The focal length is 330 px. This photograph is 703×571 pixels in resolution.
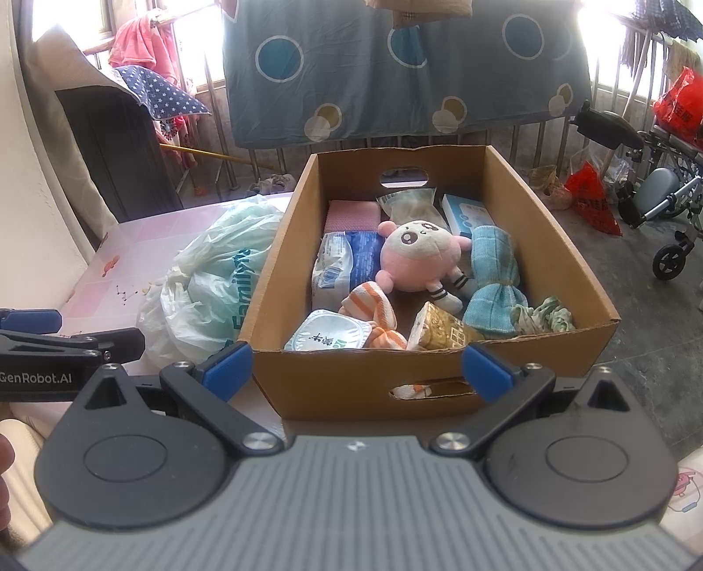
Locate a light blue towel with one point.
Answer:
(491, 276)

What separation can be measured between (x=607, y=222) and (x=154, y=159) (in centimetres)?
184.8

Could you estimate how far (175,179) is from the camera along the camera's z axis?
4.837ft

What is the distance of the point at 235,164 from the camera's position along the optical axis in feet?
5.363

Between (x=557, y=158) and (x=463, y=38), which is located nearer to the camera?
(x=463, y=38)

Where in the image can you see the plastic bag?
(206, 281)

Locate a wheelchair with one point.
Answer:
(663, 202)

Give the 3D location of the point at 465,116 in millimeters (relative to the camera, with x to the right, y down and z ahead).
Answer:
(511, -714, 1359)

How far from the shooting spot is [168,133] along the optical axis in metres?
1.374

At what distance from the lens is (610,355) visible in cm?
74.7

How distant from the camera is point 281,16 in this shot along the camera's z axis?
1085mm

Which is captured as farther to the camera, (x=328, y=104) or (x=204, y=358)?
(x=328, y=104)

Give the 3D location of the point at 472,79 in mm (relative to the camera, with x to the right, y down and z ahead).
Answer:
(527, -857, 1238)

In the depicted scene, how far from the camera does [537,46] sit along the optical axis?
42.54 inches

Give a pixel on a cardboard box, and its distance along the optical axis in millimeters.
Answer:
(548, 229), 303 millimeters

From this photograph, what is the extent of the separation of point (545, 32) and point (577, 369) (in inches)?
62.30

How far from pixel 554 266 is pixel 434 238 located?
0.469 ft

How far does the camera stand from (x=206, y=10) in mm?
1071

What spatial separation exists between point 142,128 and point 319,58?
818mm

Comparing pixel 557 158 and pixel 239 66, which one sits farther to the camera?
pixel 557 158

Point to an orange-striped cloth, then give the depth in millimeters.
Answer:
[374,312], 327 millimeters

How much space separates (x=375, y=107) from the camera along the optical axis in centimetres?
137.1

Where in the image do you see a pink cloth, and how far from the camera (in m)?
(351, 215), 0.507 m
